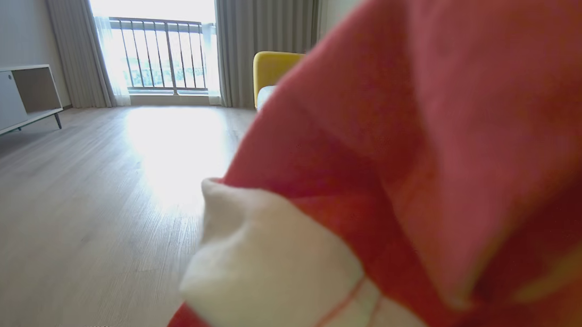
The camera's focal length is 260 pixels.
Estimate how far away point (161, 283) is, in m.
0.766
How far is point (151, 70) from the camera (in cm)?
334.3
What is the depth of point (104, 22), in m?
2.899
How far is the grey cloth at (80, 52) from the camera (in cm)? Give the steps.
True span ≈ 43.3 cm
Endpoints: (61, 58), (99, 48)
Span in pixels = √((99 - 61)² + (58 - 48)²) = 39 px
Distance = focal length · true span / span in pixels = 260 · 43.3 / 39 = 288.7 cm
